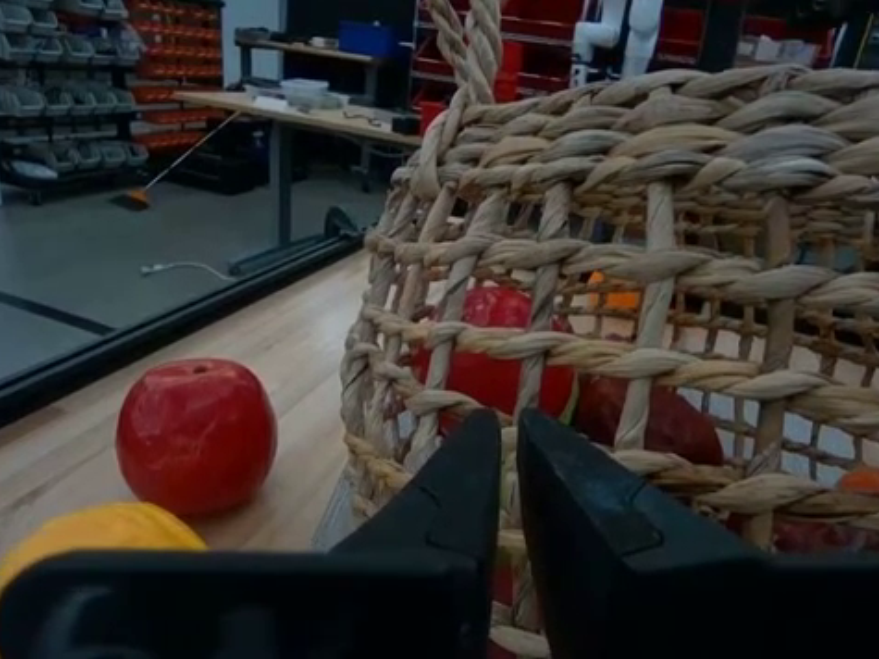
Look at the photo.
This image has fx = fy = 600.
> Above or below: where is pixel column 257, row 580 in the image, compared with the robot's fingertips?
below
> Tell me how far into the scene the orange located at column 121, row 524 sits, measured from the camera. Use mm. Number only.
209
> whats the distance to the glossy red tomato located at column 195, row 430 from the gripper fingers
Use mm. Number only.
237
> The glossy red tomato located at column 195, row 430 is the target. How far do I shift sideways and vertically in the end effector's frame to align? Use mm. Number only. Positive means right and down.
(-143, 89)
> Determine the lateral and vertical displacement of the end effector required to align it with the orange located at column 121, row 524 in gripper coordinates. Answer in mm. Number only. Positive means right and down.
(-130, 78)
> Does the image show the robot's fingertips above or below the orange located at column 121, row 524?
above
